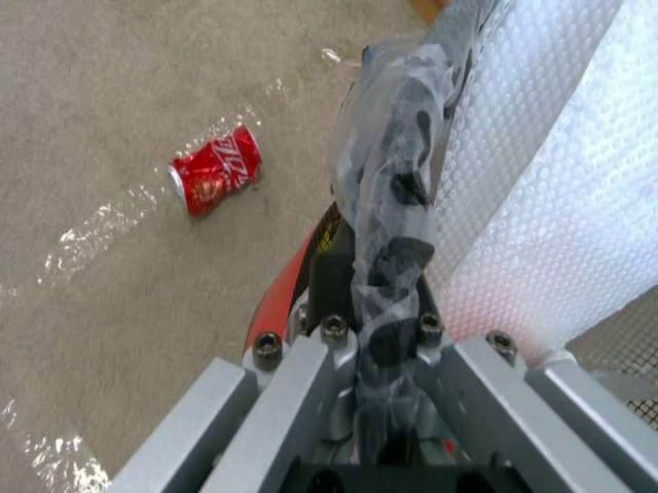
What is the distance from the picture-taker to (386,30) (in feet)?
2.427

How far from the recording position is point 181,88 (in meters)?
0.538

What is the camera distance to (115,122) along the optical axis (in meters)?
0.491

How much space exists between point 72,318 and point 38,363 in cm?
4.7

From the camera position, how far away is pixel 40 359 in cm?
38.3

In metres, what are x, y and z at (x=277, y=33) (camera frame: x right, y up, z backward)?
(-0.095, 0.304, -0.635)

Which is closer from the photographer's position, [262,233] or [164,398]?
[164,398]

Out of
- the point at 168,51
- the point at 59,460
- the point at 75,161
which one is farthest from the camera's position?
the point at 168,51

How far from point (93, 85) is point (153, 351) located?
12.57 inches

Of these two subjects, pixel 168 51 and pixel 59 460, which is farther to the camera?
pixel 168 51

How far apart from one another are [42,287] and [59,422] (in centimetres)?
12.4

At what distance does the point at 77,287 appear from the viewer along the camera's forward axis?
41.4 centimetres

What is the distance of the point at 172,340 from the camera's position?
0.427 m

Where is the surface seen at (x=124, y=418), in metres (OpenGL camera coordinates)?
(-0.236, -0.150, -0.387)

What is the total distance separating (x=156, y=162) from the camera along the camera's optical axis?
0.490m

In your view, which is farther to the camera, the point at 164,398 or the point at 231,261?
the point at 231,261

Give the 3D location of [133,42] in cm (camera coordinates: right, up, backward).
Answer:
(-31.4, 24.9, -53.9)

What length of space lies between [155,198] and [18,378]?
0.217 m

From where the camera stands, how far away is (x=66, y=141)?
464 millimetres

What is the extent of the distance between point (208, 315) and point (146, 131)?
0.233m

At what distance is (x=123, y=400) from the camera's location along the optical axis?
39.2 cm

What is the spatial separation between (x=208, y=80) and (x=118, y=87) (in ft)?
0.434

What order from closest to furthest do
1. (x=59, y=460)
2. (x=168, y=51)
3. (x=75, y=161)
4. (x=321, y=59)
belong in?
(x=59, y=460)
(x=75, y=161)
(x=168, y=51)
(x=321, y=59)
